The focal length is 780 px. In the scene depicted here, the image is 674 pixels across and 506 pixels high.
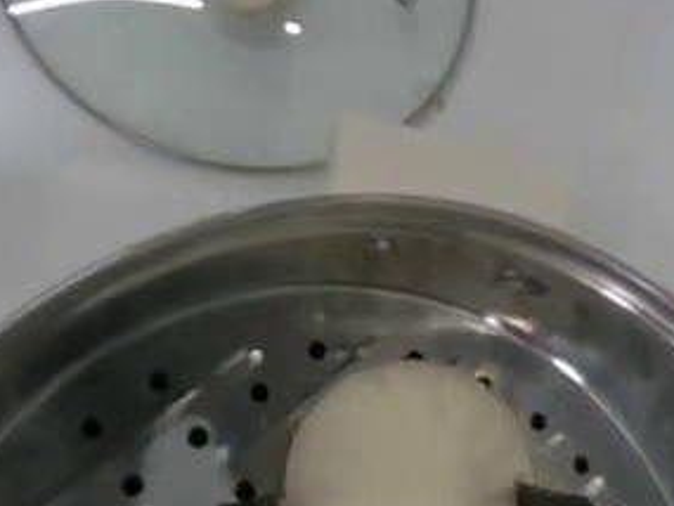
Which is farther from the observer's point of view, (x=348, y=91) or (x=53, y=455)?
(x=348, y=91)

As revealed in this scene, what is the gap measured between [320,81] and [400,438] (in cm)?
27.0

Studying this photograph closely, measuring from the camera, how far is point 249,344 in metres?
0.260

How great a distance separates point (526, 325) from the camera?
0.844 feet

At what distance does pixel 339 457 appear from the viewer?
246mm

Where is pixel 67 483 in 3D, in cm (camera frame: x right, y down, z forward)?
(-8.3, 7.1, 23.7)

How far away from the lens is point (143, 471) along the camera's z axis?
244mm

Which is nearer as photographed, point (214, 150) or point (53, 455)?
point (53, 455)

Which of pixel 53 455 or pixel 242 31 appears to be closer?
pixel 53 455

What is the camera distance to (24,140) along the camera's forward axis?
420 mm

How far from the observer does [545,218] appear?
24.4 cm

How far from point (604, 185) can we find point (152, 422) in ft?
1.122

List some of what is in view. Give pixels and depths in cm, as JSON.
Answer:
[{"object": "cover", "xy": [230, 1], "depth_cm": 45.9}]

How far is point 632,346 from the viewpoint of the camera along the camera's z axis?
237mm

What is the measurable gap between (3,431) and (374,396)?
113 millimetres

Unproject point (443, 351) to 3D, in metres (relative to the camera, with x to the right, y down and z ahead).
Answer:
(0.037, 0.034, 0.270)

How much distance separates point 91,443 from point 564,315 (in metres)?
0.153

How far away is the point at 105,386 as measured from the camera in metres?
0.244
